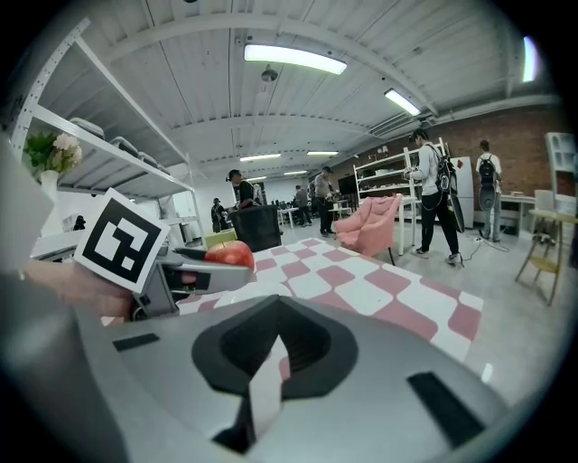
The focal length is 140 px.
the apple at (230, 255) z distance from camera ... 19 cm
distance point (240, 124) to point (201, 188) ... 321 cm
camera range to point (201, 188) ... 455 cm
